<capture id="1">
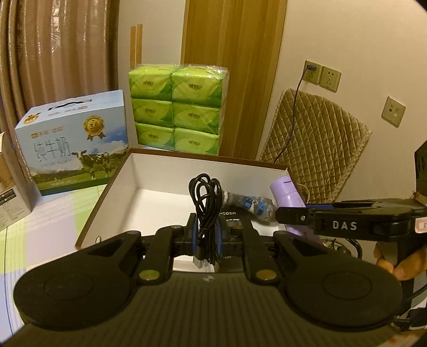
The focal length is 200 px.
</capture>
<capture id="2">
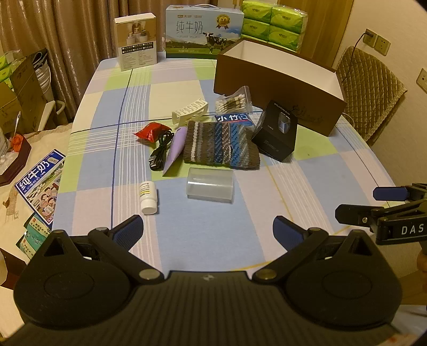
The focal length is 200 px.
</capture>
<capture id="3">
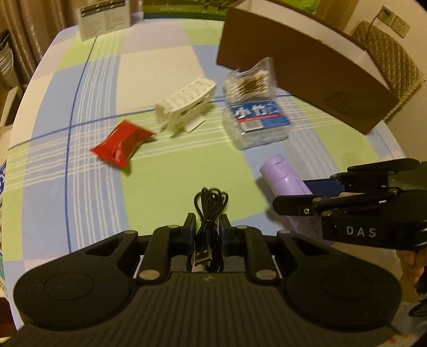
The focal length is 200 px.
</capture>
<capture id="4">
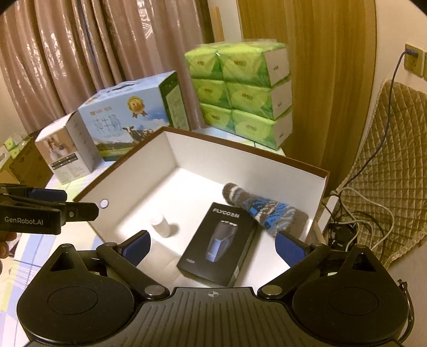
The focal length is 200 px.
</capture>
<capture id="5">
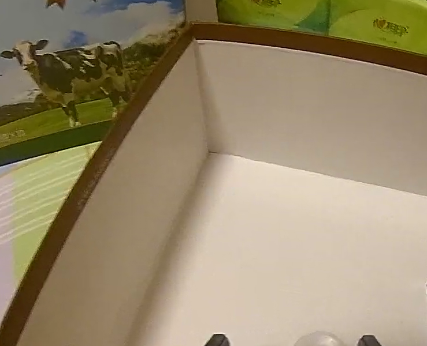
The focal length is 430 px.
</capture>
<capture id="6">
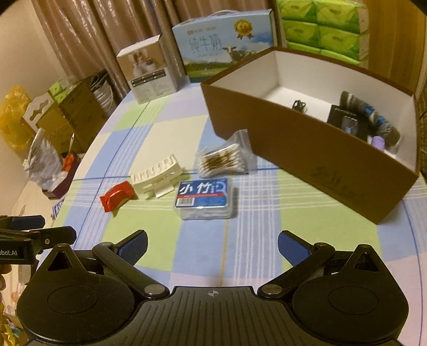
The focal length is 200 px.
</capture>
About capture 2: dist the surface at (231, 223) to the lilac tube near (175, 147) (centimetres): 16.2
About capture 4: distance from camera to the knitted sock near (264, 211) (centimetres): 28.7
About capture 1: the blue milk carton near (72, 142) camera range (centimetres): 36.0
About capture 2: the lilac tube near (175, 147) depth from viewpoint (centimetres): 34.8
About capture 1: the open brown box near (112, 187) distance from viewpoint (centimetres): 32.3
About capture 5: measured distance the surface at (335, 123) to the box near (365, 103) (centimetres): 2.7
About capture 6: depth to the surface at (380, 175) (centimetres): 16.7
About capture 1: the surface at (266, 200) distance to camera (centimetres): 45.1
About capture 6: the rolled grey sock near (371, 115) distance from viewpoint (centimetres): 26.1
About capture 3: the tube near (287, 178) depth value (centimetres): 17.8
